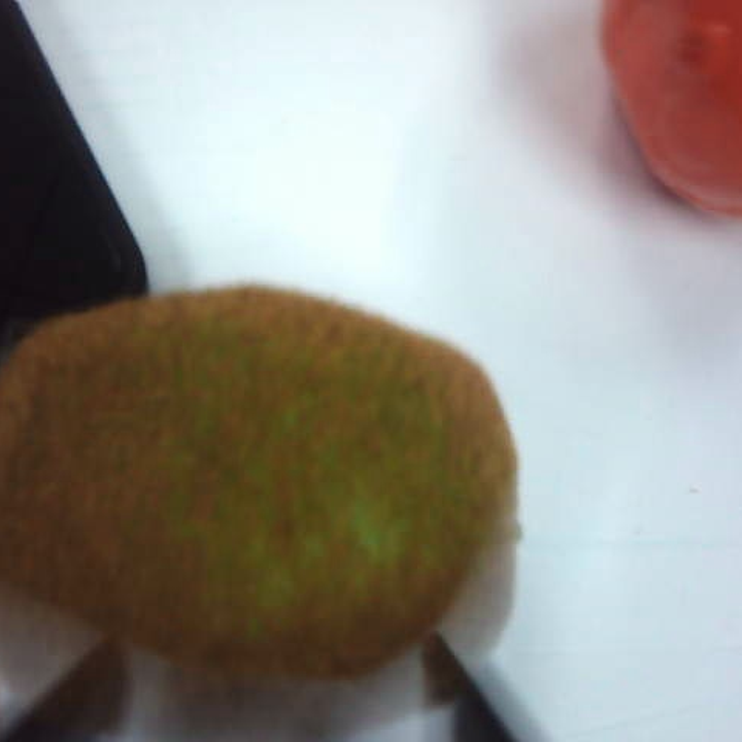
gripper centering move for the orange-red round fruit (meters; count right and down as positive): +0.063, -0.064
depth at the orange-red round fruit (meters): 0.101
